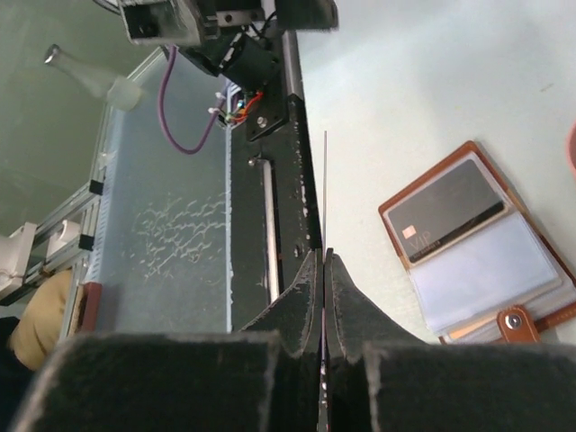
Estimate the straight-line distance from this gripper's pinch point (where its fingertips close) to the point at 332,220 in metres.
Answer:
0.253

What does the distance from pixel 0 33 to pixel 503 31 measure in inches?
50.24

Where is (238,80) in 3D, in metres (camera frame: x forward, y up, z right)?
(0.528, 0.181, -0.064)

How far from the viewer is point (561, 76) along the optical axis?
285mm

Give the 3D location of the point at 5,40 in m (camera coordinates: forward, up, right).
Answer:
(1.126, 0.476, -0.758)

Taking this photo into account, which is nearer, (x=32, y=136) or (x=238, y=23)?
(x=238, y=23)

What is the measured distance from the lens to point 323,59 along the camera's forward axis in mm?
493

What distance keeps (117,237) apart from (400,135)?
54.1 centimetres

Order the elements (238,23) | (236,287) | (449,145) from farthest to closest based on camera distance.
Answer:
1. (236,287)
2. (449,145)
3. (238,23)

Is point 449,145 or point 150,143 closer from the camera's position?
point 449,145

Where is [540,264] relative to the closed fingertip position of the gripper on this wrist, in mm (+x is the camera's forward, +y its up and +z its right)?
(90, -15, 152)

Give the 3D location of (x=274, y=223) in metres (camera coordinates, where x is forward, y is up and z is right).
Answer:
(0.455, -0.009, -0.014)

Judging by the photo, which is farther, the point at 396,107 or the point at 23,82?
the point at 23,82

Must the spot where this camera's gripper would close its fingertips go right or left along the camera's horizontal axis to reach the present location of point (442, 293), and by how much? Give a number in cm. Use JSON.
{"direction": "right", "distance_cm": 10.1}

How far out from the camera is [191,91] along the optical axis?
2.335ft

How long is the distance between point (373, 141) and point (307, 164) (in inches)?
3.55

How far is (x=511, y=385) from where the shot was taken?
0.029m

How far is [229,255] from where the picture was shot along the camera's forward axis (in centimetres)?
48.6

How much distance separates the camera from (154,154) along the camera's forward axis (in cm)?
72.3

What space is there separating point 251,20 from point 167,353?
30.0cm

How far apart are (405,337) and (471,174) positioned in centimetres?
26.7

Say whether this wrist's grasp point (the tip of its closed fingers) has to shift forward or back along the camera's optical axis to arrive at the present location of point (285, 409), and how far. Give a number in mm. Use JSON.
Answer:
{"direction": "back", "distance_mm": 106}

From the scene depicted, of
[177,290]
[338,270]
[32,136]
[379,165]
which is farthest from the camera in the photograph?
[32,136]

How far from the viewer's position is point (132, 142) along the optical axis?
809 mm

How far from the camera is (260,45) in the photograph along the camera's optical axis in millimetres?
525

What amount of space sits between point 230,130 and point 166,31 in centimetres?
34.1

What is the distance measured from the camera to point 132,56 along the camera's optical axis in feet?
3.450
